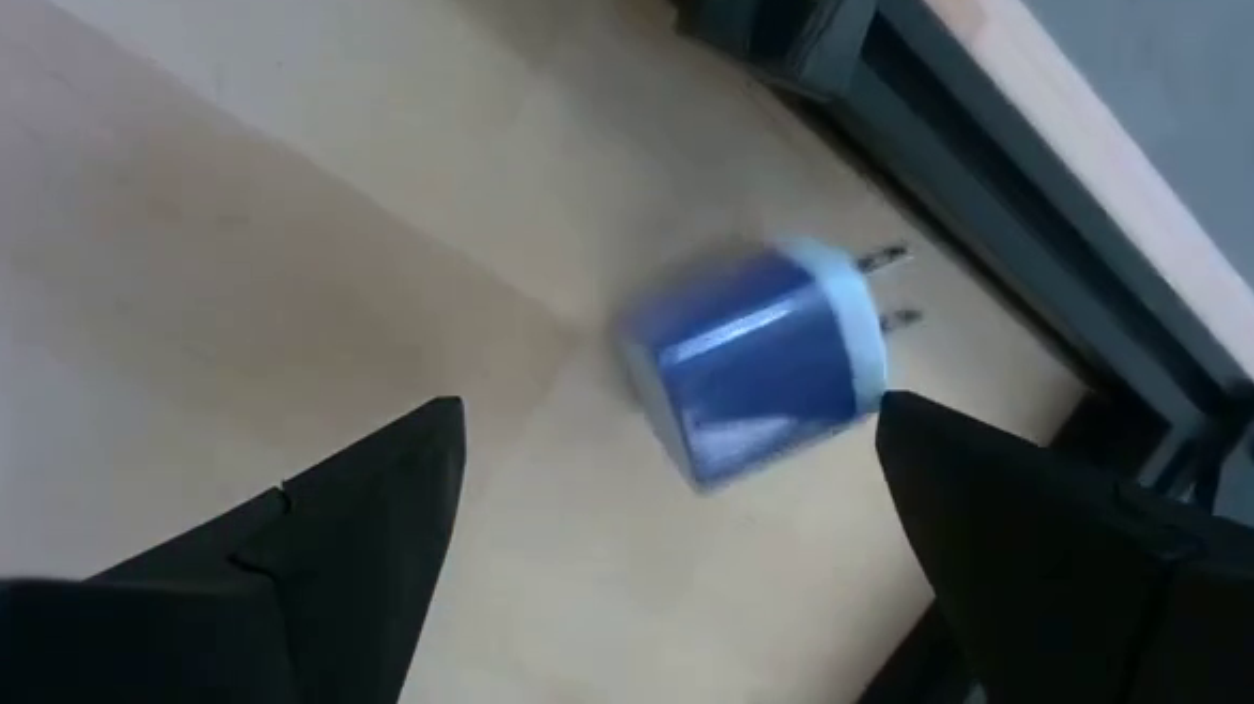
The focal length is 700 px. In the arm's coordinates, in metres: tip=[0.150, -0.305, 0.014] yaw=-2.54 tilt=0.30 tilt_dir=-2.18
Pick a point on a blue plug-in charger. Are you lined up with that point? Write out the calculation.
Blue plug-in charger: at (756, 358)
Where the gripper would land: (691, 432)
Error right in the picture ~ 0.008 m
Error up in the picture ~ 0.013 m
Picture right, in the arm's axes = (cos(yaw), sin(yaw)) = (cos(-2.54), sin(-2.54)) = (-0.824, -0.566)
Picture up, in the arm's axes = (-sin(yaw), cos(yaw)) = (0.566, -0.824)
Move = error right * picture right + error up * picture up = 0.008 * (-0.824, -0.566) + 0.013 * (0.566, -0.824) = (0.001, -0.015) m
Goal = tip + move = (0.150, -0.305) + (0.001, -0.015) = (0.151, -0.320) m
Length of the move = sqrt(0.001**2 + (-0.015)**2) = 0.015 m
Lined up (within 0.02 m)? 0.015 < 0.02, so yes
